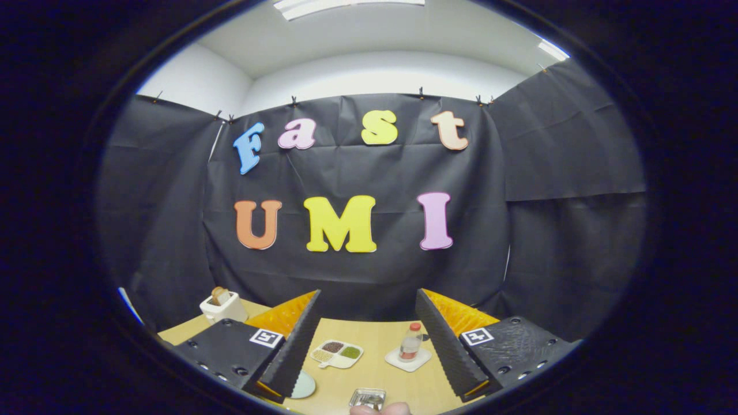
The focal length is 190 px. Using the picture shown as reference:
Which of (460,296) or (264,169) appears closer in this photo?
(460,296)

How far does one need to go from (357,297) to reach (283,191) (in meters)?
0.72

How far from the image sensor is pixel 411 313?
31.79 inches

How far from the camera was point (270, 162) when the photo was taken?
2.934 feet

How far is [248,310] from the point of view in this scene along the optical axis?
2.062 feet

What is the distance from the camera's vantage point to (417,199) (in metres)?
0.87

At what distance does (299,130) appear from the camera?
92.3cm

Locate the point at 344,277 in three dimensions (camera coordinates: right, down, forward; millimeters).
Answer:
(-143, 368, 829)

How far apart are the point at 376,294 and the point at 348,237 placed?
34.8cm

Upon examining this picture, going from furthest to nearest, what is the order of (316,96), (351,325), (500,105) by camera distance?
(316,96), (500,105), (351,325)

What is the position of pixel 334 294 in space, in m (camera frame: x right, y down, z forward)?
(-0.199, 0.476, 0.817)

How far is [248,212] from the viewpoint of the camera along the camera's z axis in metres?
0.86

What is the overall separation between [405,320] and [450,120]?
4.311 ft

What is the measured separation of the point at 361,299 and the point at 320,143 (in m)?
0.95

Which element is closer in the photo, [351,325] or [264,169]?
[351,325]

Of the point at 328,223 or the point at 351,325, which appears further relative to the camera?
the point at 328,223

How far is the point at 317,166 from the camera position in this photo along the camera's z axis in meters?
0.89

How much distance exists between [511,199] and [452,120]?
24.53 inches

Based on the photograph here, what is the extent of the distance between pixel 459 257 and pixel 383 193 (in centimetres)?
53.2

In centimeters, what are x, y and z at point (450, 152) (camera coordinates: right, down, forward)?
(41.0, -35.8, 89.4)

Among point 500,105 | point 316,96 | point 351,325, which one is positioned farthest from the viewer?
point 316,96

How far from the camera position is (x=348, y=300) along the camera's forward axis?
81.4 centimetres

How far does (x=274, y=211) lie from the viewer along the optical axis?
86.5 centimetres
